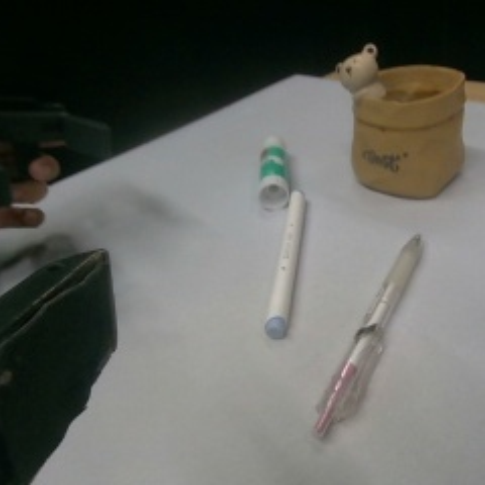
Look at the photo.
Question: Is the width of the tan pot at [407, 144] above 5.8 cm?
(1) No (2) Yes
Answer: (2)

